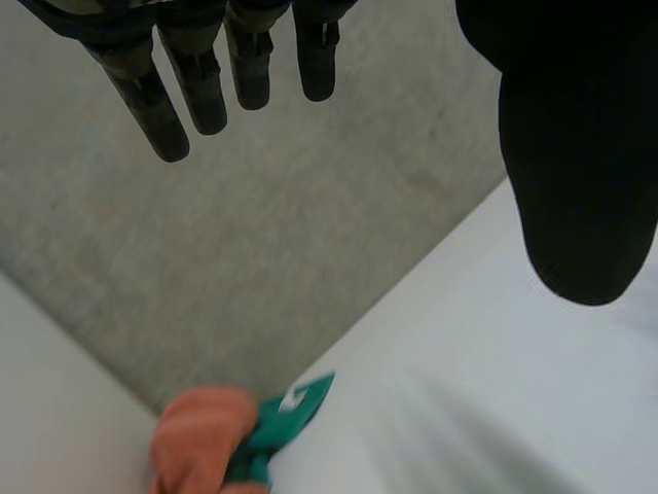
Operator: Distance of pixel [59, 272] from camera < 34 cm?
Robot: no
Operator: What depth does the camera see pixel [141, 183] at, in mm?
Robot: approx. 634 mm
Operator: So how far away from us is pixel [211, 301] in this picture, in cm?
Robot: approx. 66.3 cm
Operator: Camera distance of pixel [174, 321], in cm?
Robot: approx. 65.5 cm
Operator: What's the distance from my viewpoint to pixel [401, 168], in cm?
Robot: approx. 70.2 cm
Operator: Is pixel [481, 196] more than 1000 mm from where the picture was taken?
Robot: no
